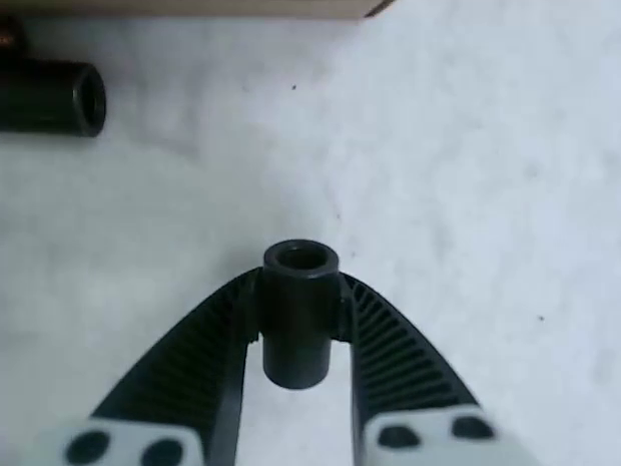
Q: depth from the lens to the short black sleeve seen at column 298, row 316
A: 0.119 meters
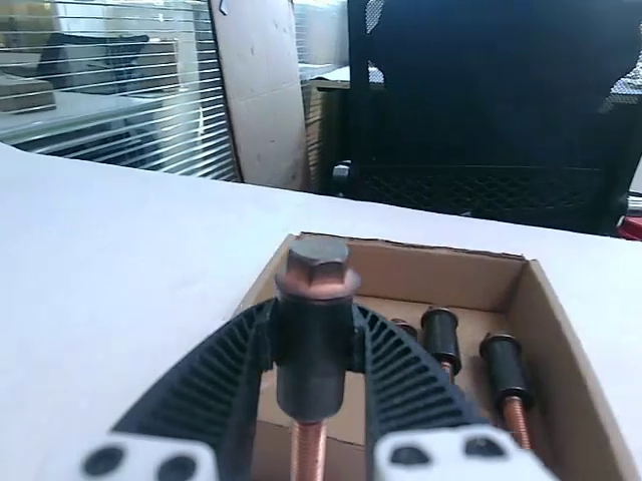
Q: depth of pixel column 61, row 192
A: 0.443 meters
